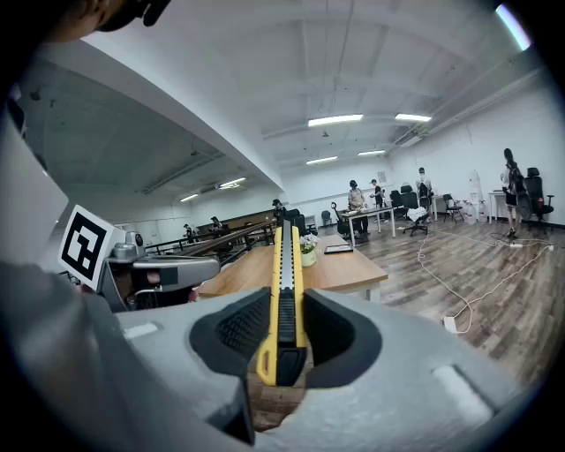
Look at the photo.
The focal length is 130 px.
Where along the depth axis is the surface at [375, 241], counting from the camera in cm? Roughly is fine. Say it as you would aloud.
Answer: Two hundred ninety-seven centimetres
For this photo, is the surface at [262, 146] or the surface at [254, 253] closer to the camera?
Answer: The surface at [254, 253]
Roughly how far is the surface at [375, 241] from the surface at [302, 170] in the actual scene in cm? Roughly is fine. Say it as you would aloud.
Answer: Four hundred thirty centimetres
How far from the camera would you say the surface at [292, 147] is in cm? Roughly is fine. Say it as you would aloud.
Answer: Four hundred sixty-seven centimetres
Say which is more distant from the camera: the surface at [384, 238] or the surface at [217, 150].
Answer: The surface at [217, 150]
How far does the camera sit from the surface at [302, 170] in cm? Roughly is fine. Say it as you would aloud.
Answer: Five hundred eighty-three centimetres
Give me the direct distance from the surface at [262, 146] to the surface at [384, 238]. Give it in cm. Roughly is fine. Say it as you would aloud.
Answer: Four hundred thirteen centimetres
